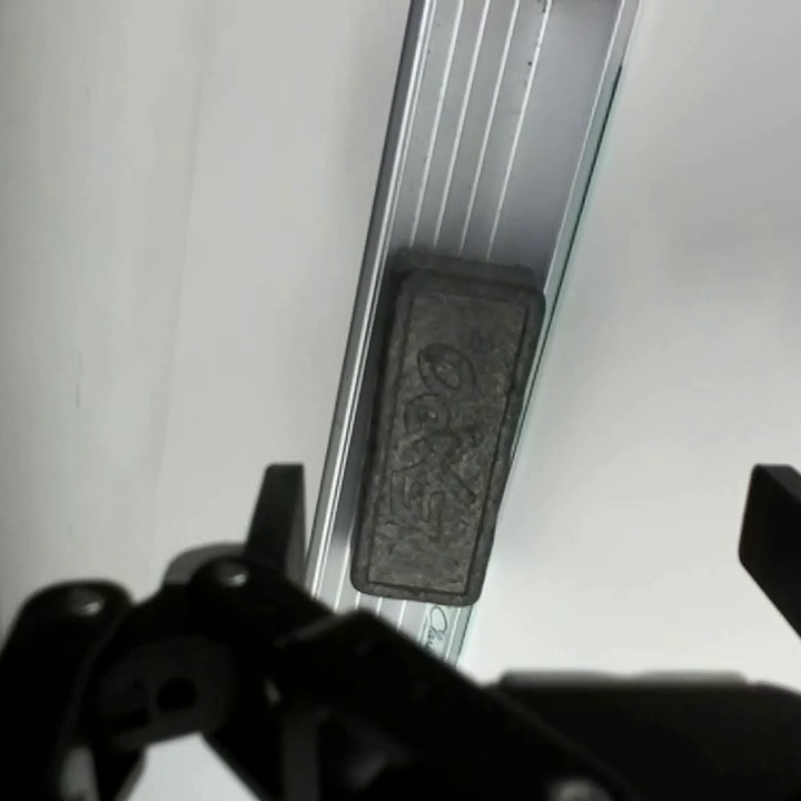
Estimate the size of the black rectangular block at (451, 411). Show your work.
Physical size: about 12.3 cm
Opposite edges: (425, 600), (472, 262)
Apparent size = sqrt((472 - 425)^2 + (600 - 262)^2) = 341 px
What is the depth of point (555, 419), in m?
0.302
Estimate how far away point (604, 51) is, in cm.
26.5
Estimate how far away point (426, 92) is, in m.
0.264
